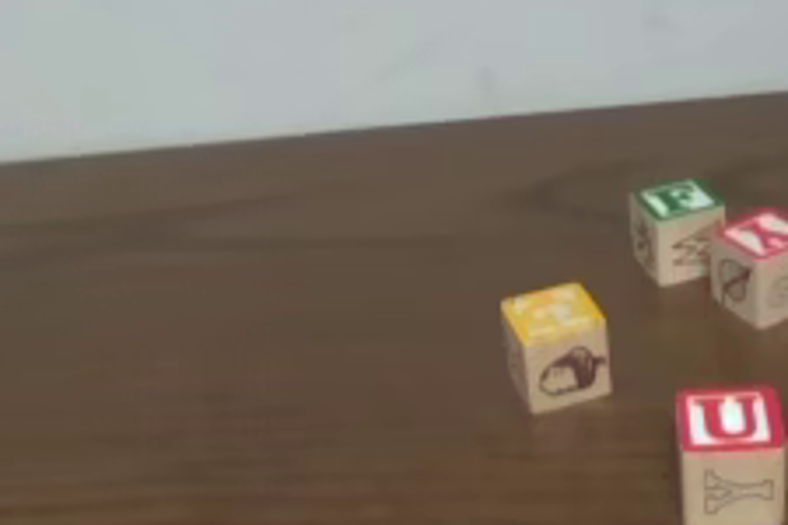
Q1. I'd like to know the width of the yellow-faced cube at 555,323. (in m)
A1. Just about 0.034 metres.

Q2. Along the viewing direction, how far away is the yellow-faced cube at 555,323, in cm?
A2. The camera is 38.7 centimetres from the yellow-faced cube at 555,323.

